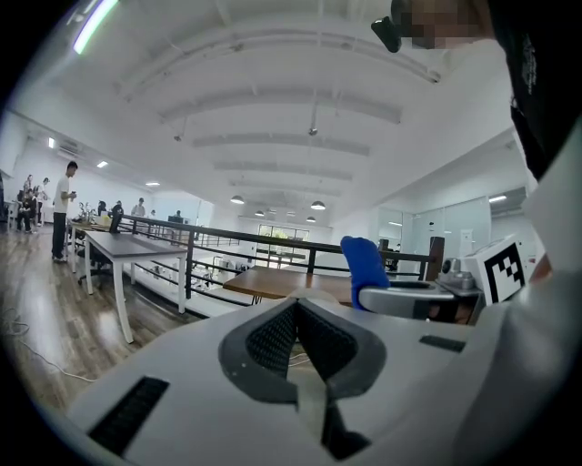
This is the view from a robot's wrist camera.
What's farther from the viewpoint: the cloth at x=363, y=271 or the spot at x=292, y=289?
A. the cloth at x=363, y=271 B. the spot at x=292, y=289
B
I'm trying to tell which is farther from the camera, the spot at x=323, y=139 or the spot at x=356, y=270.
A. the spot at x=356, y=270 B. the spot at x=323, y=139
B
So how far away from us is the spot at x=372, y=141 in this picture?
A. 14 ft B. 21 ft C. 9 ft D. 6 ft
C
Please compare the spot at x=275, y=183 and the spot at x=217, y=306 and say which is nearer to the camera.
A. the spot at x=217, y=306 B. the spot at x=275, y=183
A
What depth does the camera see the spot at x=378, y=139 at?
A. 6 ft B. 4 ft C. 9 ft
C
